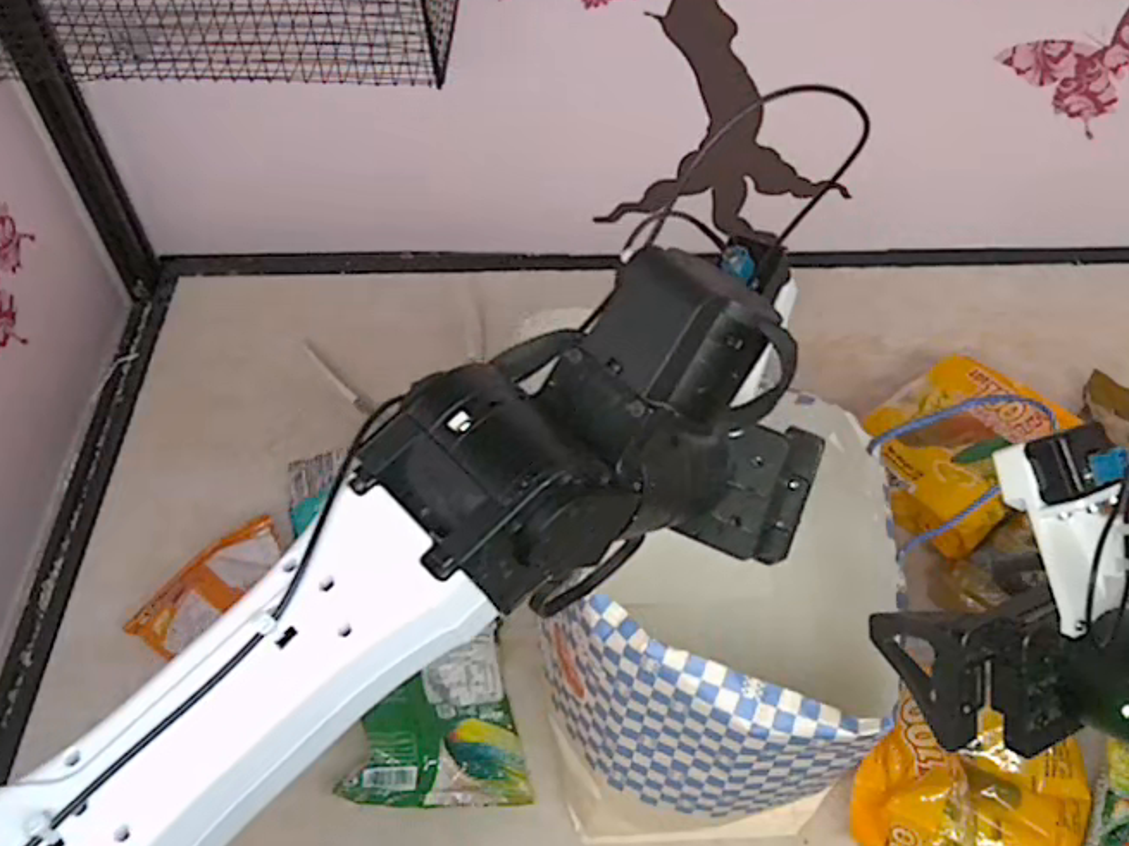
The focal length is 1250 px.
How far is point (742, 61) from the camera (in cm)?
113.1
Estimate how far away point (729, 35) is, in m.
1.10
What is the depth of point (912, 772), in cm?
86.3
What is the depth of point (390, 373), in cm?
114.4
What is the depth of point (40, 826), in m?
0.41
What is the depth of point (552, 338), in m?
0.51
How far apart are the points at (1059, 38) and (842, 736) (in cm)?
69.9
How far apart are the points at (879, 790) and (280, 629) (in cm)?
55.5
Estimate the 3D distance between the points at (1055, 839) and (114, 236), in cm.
98.6
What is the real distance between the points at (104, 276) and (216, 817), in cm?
93.4
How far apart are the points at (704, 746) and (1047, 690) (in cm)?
23.1
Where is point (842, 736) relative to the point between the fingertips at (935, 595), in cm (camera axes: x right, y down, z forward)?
-4.7, 8.1, 1.9
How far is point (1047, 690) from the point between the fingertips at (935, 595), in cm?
10.3
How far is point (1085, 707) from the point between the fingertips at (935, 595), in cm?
11.8
